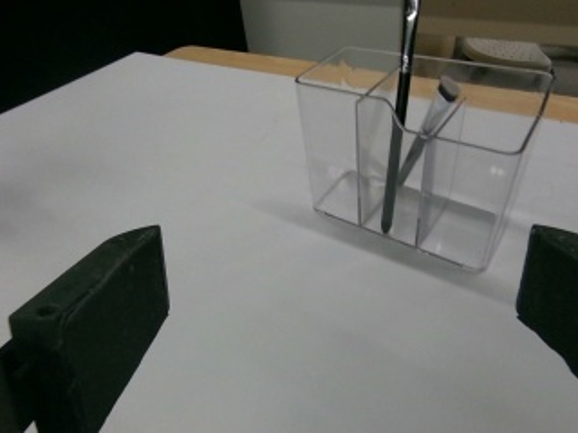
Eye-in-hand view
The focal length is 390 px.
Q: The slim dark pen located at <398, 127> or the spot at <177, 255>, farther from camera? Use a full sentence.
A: Of the slim dark pen located at <398, 127> and the spot at <177, 255>, the one sitting further away is the spot at <177, 255>.
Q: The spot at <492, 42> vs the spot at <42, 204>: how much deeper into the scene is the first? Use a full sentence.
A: How much farther the spot at <492, 42> is than the spot at <42, 204> from the camera: 136.0 cm.
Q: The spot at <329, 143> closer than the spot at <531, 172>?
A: yep
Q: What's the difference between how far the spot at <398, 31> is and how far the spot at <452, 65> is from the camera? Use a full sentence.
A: Taking the spot at <452, 65> as the reference, the spot at <398, 31> is farther away by 116.2 cm.
